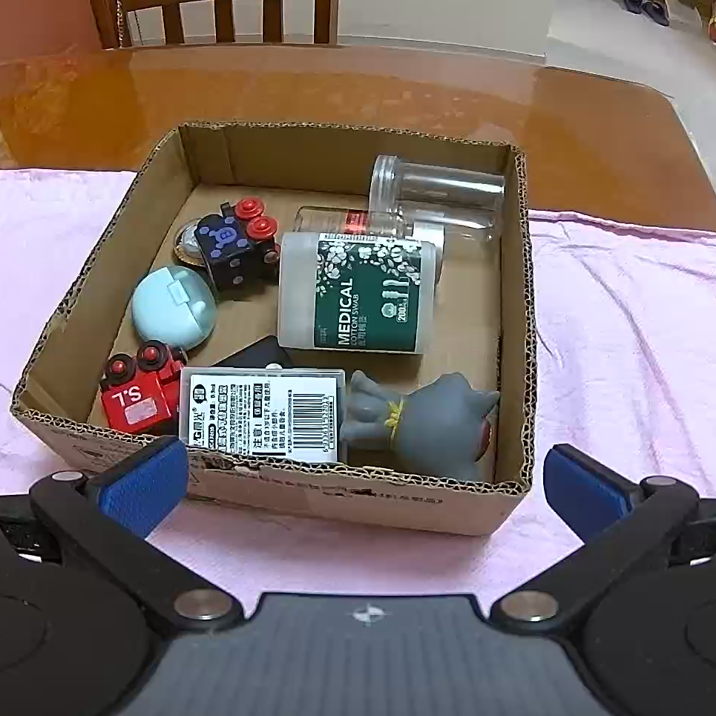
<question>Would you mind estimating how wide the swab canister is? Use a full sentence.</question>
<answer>Width-wise, the swab canister comes in at 8.2 cm.</answer>
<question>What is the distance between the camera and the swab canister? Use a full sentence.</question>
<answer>The estimated depth of the swab canister from the camera is 29.1 cm.</answer>
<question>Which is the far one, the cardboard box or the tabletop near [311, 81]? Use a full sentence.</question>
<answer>Of the cardboard box and the tabletop, the camera is farther from the tabletop.</answer>
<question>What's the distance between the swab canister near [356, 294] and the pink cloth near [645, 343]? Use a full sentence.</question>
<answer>Between the swab canister and the pink cloth, the distance is 20.7 cm.</answer>
